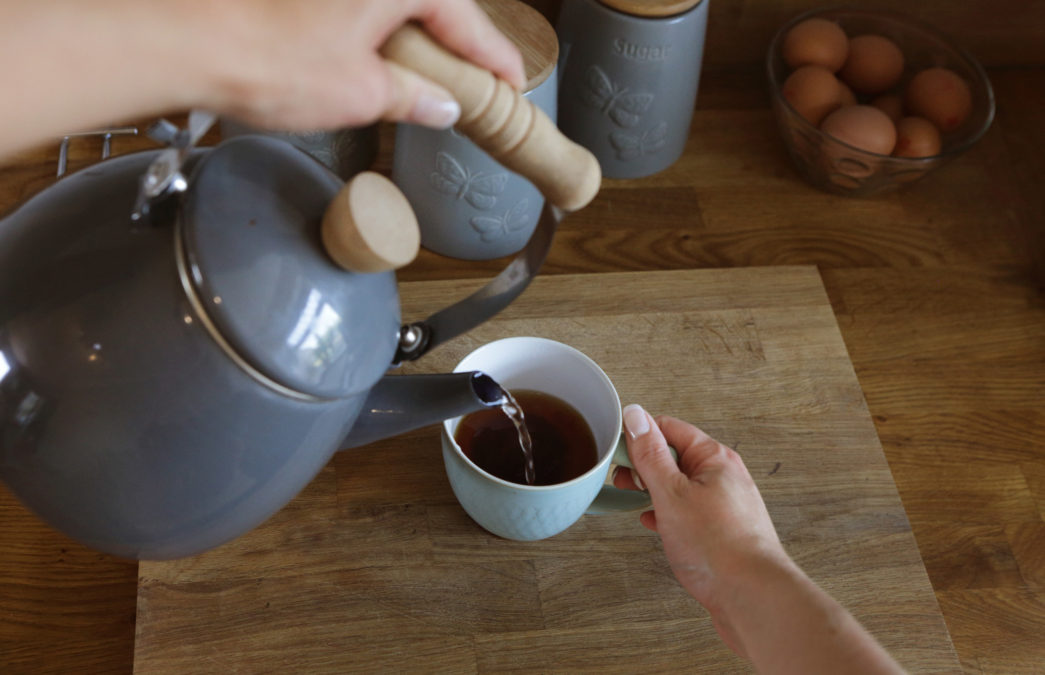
- measured depth of the mug at (x=553, y=498): 0.561 m
- the ceramic canister at (x=321, y=145) depth estimate: 0.783 m
- estimated depth of the glass bowl: 0.831 m
- Euclidean distance the ceramic canister at (x=321, y=145) to the mug at (x=553, y=498): 0.348 m
- the kettle lid at (x=282, y=272) z distance from camera: 0.438 m
- distance between the glass bowl at (x=860, y=162) and the kettle lid at (x=282, y=272): 0.535 m
